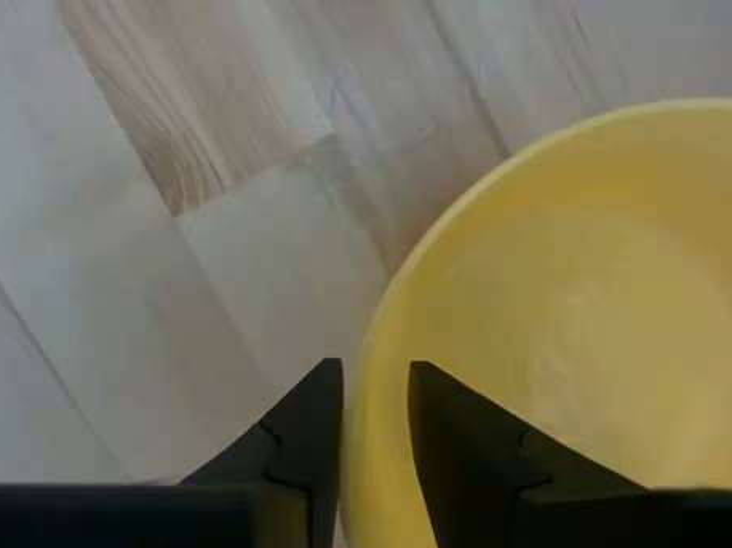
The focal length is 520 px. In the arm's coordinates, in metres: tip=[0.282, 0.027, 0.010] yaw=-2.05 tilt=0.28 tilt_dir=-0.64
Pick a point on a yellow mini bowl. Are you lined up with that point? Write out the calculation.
Yellow mini bowl: at (580, 304)
Going straight down, the gripper lands at: (368, 361)
Gap right in the picture ~ 0.054 m
Gap up in the picture ~ 0.013 m
Picture right, in the arm's axes = (cos(yaw), sin(yaw)) = (cos(-2.05), sin(-2.05)) = (-0.461, -0.887)
Picture up, in the arm's axes = (-sin(yaw), cos(yaw)) = (0.887, -0.461)
Move = gap right * picture right + gap up * picture up = 0.054 * (-0.461, -0.887) + 0.013 * (0.887, -0.461) = (-0.013, -0.054) m
New position = tip + move = (0.282, 0.027) + (-0.013, -0.054) = (0.269, -0.027) m
Distance to move = sqrt((-0.013)**2 + (-0.054)**2) = 0.056 m
Lined up (within 0.02 m)? 0.056 >= 0.02, so no
